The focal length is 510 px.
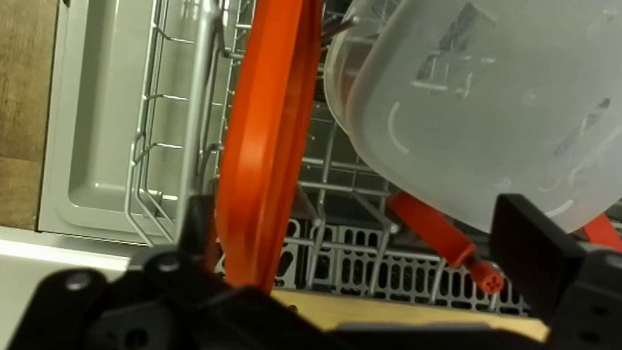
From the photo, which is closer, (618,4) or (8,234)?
(618,4)

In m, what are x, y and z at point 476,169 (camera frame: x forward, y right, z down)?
(0.258, 0.080, -0.003)

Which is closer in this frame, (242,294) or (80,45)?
(242,294)

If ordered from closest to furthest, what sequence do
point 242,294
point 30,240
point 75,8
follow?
point 242,294 → point 75,8 → point 30,240

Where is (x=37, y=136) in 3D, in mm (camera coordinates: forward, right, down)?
(771, -431, -61)

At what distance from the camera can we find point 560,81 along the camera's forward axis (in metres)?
0.234

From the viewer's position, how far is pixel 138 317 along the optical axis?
110 mm

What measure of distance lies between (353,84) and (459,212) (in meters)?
0.088

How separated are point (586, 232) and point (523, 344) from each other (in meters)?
0.215

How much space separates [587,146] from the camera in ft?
0.805

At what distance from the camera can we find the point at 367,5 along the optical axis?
0.260 meters

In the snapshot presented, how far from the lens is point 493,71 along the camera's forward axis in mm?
234

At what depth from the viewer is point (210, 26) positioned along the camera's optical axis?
0.164 m

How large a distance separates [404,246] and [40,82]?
67.6 centimetres

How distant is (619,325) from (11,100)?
85.4 cm

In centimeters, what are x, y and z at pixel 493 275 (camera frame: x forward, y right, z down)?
(23.3, 7.9, 4.4)

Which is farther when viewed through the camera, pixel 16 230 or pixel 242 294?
pixel 16 230

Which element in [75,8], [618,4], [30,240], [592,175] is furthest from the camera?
[30,240]

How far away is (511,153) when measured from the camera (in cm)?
25.2

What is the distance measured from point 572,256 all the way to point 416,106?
0.125 m

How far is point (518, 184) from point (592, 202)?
0.034m

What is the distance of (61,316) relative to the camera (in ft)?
0.304

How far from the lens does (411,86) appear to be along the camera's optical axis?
0.782ft
